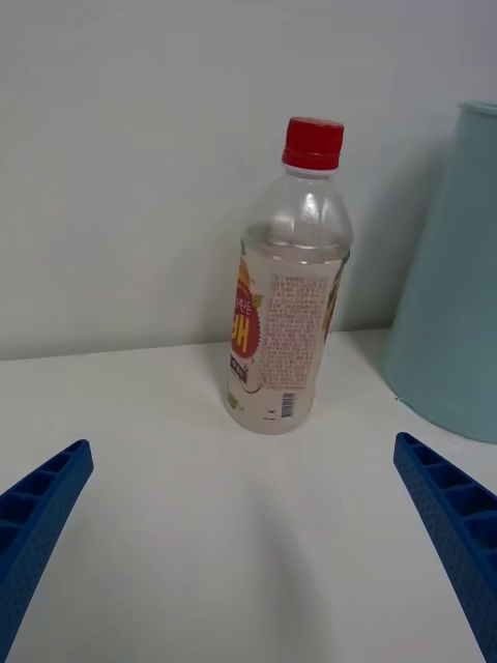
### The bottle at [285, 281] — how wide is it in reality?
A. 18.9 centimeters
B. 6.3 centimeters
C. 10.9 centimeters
B

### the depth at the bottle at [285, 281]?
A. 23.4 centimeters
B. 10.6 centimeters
A

